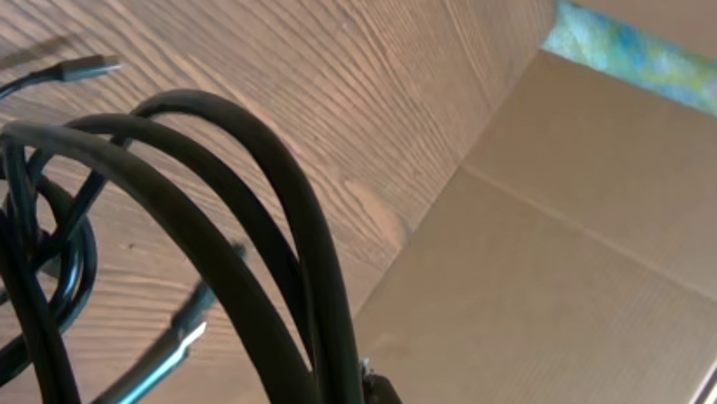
Query: Report the depth value at the point at (86, 403).
1. 48.2cm 2. 104.9cm
Result: 1
Query: Find which of the cardboard wall located at (634, 321) and the point at (488, 178) lies farther from the camera.
1. the cardboard wall located at (634, 321) 2. the point at (488, 178)
Result: 2
Query: what is distance of the point at (637, 157) to the camera
1. 76.6cm 2. 53.4cm
Result: 1
Query: Say how far the cardboard wall located at (634, 321) is from the point at (72, 87).
1. 33.6cm 2. 68.0cm
Result: 2
